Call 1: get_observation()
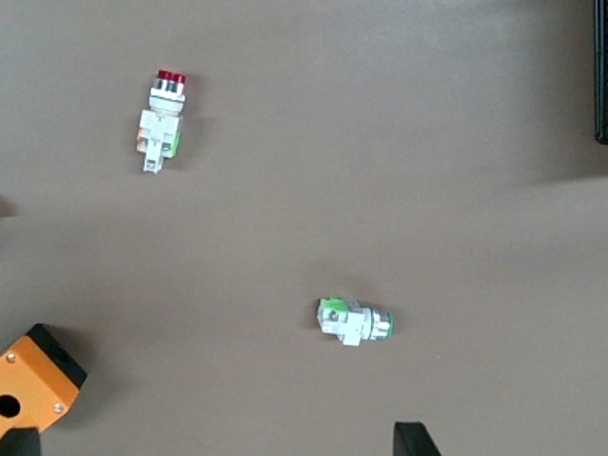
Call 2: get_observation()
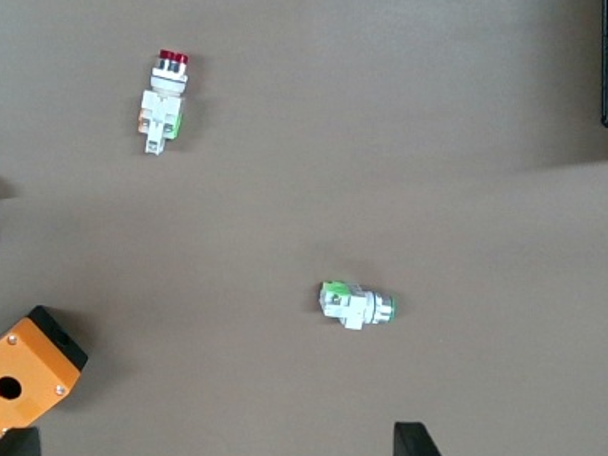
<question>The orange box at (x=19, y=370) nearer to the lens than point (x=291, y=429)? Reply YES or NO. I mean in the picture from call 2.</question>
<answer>YES</answer>
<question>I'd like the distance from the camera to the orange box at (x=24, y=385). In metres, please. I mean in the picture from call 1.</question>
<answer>About 0.476 m from the camera.</answer>
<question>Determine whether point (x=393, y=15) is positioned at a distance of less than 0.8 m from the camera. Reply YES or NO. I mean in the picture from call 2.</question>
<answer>YES</answer>
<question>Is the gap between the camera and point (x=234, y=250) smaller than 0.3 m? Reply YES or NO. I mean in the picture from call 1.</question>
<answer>NO</answer>
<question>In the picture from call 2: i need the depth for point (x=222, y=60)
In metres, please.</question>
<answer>Roughly 0.492 m from the viewpoint.</answer>
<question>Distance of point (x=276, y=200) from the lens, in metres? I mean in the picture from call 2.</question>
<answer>Somewhere near 0.525 m.</answer>
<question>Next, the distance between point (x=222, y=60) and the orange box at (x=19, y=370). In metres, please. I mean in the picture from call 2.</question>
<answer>Looks like 0.306 m.</answer>
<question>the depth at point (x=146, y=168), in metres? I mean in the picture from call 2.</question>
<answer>About 0.508 m from the camera.</answer>
